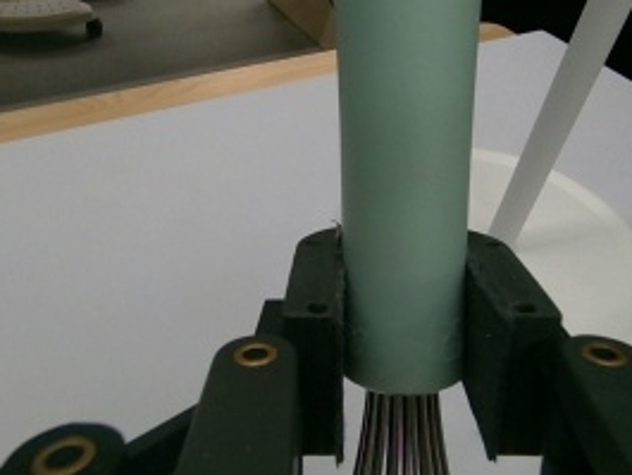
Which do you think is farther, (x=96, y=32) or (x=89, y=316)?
(x=96, y=32)

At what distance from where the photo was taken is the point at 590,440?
5.8 cm

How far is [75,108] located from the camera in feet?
1.513

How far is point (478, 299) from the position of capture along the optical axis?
0.284ft

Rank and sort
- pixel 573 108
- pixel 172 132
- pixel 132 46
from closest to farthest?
pixel 573 108 → pixel 172 132 → pixel 132 46

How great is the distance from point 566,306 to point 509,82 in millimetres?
290

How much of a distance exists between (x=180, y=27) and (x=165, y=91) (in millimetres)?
1580

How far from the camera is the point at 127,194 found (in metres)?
0.364

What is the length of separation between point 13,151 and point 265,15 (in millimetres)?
1820

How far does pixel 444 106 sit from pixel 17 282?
0.300 metres

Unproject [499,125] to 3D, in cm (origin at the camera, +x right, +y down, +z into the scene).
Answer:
(16.5, -10.1, 45.7)

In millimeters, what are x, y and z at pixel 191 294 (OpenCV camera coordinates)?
(-72, 34, 308)

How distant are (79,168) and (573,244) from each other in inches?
13.79

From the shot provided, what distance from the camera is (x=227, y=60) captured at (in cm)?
176.6

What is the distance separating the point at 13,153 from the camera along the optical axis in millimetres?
385

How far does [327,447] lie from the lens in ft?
0.264

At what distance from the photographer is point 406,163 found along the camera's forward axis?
3.27 inches

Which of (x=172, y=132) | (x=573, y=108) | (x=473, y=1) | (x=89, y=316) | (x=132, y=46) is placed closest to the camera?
(x=473, y=1)

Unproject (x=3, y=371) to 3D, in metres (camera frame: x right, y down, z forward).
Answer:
(-0.158, 0.068, 0.268)

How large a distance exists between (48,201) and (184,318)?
0.138 m

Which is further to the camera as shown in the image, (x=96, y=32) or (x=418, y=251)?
(x=96, y=32)

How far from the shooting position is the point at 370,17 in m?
0.081

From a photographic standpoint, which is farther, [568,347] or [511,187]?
[511,187]
